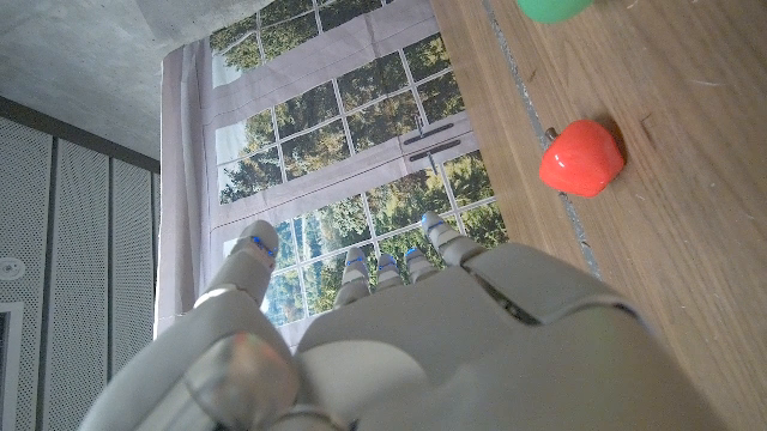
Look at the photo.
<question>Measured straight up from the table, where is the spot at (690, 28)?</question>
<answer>0.000 meters.</answer>
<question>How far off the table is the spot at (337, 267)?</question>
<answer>0.384 meters.</answer>
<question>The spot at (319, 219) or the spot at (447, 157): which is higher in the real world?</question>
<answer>The spot at (319, 219).</answer>
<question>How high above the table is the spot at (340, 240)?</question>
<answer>0.366 meters.</answer>
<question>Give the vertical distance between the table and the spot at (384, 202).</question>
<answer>0.240 meters.</answer>
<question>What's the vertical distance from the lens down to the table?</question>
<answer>0.178 meters.</answer>
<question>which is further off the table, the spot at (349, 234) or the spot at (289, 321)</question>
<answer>The spot at (289, 321).</answer>
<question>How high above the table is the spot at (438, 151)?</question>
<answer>0.087 meters.</answer>
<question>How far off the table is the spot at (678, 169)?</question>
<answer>0.000 meters.</answer>
